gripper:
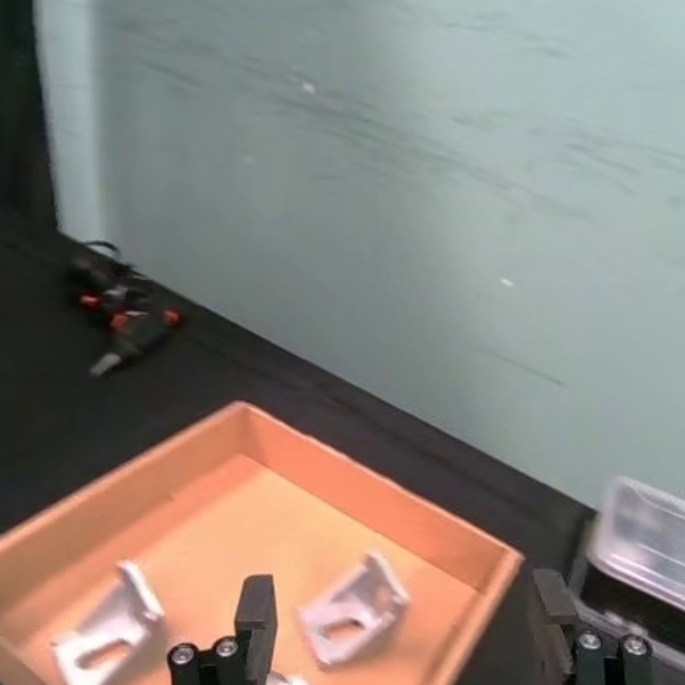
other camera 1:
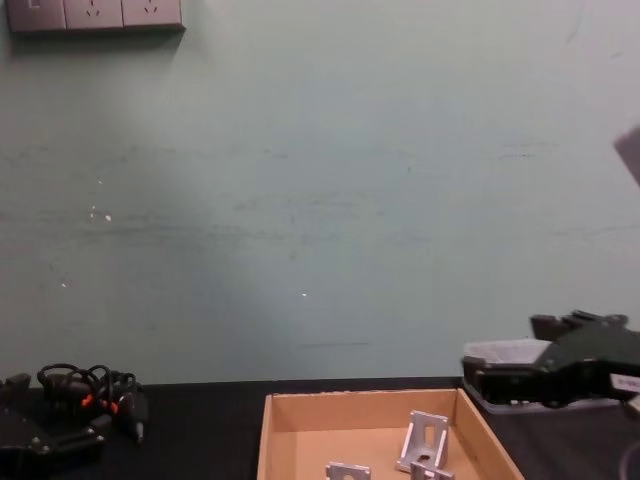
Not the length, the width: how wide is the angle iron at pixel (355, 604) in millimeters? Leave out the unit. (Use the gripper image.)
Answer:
37
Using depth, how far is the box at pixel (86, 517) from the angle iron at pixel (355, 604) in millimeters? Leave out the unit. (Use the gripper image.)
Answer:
147
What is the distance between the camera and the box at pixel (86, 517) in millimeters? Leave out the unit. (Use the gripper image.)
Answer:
323
